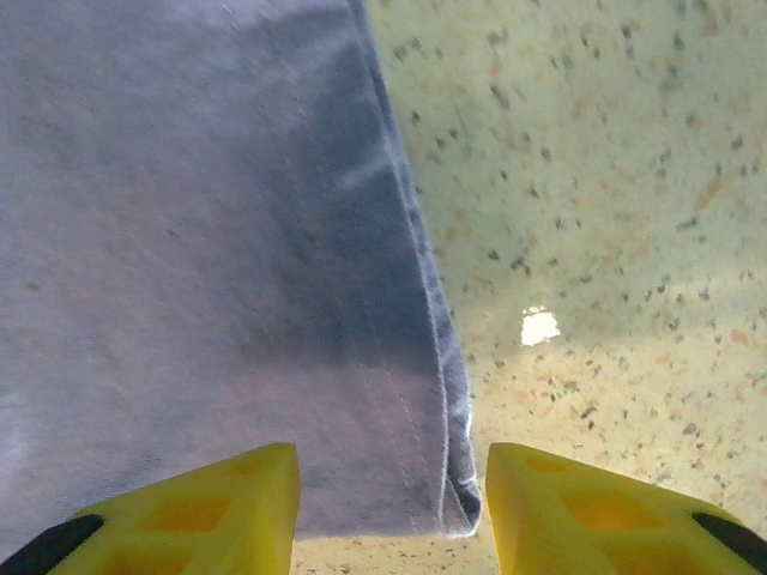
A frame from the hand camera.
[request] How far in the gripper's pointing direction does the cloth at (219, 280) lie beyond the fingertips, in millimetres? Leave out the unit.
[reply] 31
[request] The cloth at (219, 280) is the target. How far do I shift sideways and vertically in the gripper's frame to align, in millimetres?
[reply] 40 left, 26 up
